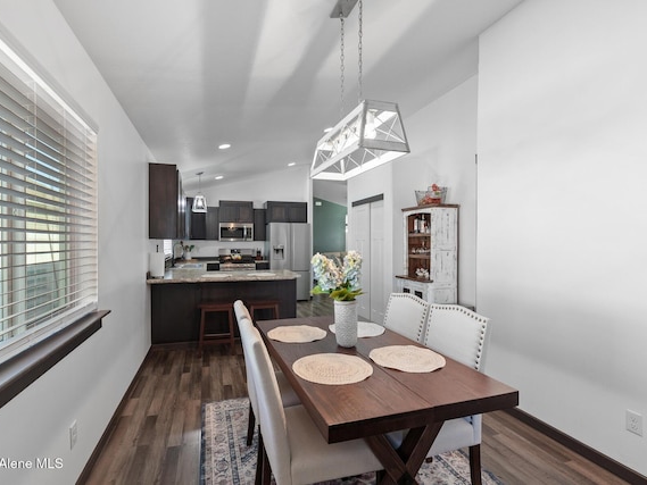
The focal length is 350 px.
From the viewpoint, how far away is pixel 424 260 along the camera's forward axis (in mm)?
4173

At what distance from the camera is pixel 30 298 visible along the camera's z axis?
56.5 inches

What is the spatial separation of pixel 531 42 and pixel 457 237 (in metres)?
1.89

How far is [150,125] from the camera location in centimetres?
347

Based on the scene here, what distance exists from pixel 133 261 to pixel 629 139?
3687 mm

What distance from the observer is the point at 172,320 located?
4310mm

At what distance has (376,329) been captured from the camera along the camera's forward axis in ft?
7.77

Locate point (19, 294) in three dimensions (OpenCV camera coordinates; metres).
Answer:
(-1.24, 0.21, 1.39)

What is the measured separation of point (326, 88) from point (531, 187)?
6.22ft

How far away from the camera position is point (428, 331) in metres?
2.23

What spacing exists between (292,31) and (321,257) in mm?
1502

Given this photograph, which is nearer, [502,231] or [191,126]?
[502,231]

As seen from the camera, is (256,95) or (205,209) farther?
(205,209)

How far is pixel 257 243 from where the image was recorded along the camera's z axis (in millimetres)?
8460

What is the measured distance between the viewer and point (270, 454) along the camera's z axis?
146 centimetres

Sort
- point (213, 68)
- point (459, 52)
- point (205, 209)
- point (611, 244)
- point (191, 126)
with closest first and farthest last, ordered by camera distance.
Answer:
1. point (611, 244)
2. point (213, 68)
3. point (459, 52)
4. point (191, 126)
5. point (205, 209)

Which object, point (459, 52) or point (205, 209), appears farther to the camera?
point (205, 209)

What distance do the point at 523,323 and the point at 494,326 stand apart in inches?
11.2

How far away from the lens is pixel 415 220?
4.18m

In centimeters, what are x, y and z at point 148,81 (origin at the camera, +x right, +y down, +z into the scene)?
(-129, -119, 256)

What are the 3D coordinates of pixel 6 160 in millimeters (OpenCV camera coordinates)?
(-1163, -300, 1251)

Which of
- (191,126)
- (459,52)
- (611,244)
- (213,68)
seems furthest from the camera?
(191,126)

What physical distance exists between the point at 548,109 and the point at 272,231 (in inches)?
236
